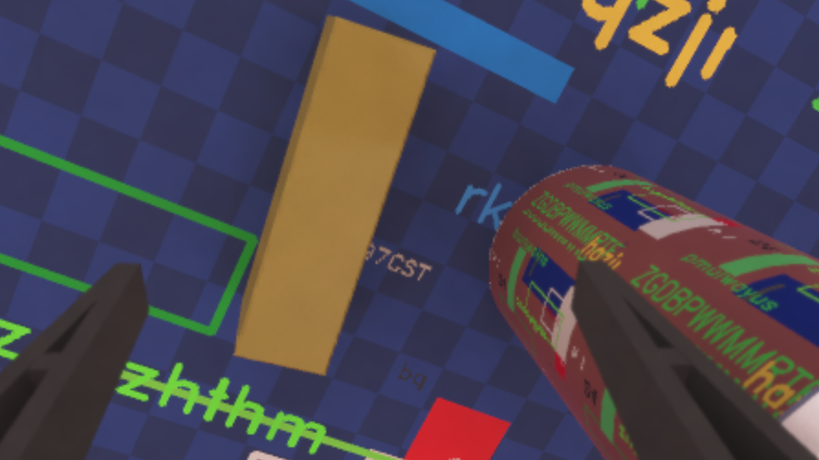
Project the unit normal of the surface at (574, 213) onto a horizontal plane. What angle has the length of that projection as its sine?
About 90°
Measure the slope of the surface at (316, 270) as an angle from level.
About 0°
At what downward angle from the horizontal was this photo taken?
About 67°
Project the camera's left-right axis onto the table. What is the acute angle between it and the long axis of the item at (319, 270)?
About 71°
